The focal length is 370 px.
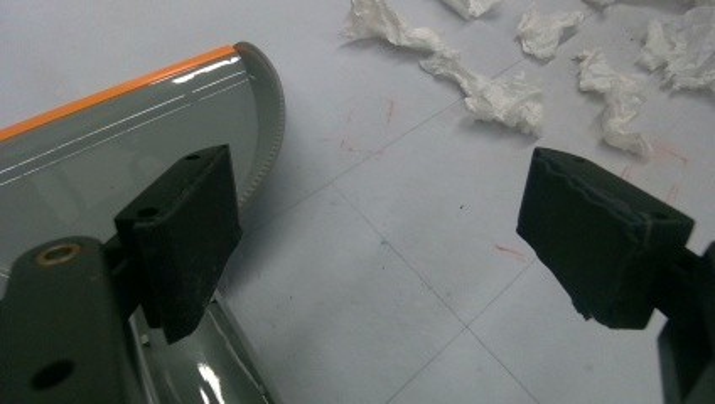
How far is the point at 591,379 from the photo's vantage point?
5.49 inches

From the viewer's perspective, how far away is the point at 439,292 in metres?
0.158

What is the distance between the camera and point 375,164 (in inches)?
7.65

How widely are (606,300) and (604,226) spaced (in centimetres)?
1.5

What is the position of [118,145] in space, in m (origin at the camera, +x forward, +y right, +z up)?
(0.196, -0.129, 0.031)

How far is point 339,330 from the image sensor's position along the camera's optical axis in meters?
0.149

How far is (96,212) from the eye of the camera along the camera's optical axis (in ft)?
0.572

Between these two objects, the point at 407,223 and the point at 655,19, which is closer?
the point at 407,223

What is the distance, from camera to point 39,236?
0.549 feet

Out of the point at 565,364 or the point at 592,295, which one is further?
the point at 565,364

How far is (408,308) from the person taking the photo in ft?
0.504

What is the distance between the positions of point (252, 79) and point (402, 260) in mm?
139

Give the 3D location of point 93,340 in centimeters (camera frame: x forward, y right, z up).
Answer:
(5.1, -3.7, -1.9)

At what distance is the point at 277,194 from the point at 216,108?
0.070m

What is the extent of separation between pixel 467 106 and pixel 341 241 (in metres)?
0.106

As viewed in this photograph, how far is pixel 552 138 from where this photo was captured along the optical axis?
20.4 centimetres
